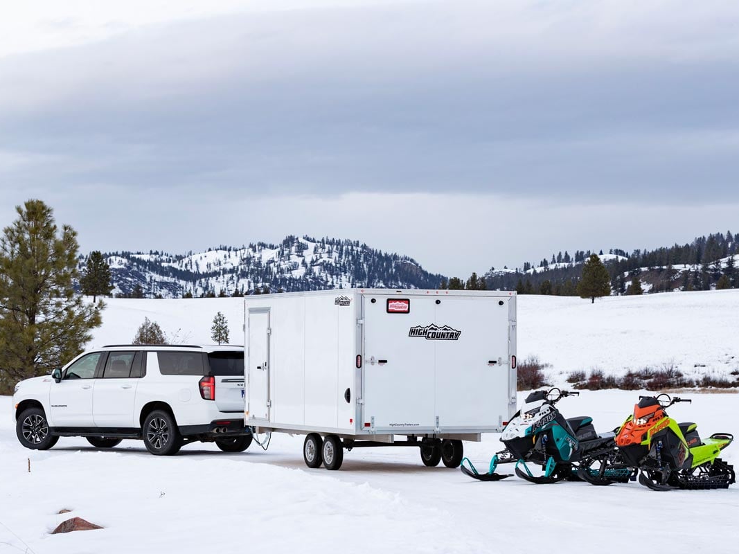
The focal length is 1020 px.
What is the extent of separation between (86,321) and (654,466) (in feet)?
112

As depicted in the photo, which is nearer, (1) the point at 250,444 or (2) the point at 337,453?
(2) the point at 337,453

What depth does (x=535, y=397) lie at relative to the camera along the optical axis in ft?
48.5

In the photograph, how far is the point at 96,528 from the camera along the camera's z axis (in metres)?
9.69

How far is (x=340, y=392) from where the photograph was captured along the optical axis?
51.3ft

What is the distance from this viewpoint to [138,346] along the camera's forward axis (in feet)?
61.7

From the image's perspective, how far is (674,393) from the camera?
4522 centimetres

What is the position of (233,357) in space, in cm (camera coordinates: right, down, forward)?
(-251, 149, 1881)

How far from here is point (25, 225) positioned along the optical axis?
1697 inches

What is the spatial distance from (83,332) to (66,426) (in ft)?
83.4

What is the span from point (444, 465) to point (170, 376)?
17.0ft

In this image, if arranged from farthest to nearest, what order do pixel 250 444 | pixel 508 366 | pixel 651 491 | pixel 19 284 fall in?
1. pixel 19 284
2. pixel 250 444
3. pixel 508 366
4. pixel 651 491

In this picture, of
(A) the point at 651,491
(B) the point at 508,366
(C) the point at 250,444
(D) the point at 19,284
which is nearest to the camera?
(A) the point at 651,491

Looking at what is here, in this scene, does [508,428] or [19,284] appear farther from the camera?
[19,284]

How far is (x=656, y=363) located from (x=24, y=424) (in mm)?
51318

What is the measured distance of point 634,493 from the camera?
13.6 m

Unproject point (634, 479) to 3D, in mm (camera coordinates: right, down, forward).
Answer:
(3832, 2927, 14766)

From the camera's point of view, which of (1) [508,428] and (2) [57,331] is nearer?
(1) [508,428]

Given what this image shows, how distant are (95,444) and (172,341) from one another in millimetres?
57534

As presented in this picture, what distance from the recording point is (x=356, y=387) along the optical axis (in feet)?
50.4

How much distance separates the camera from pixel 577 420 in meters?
15.1

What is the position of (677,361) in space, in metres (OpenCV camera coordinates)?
(19.49, 5.32, 64.65)

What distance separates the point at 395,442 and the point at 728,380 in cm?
4321
